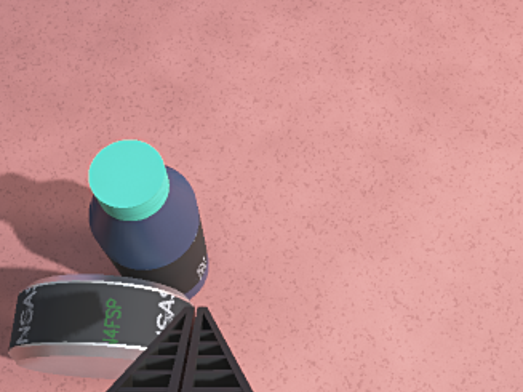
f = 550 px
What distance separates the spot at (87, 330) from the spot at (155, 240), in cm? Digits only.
4.6

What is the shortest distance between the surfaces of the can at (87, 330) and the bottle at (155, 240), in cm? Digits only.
0.6

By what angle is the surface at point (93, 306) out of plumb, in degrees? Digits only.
83

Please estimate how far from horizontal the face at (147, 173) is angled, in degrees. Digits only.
0

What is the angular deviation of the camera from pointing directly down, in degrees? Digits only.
26

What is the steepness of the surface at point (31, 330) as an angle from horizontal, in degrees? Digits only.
33

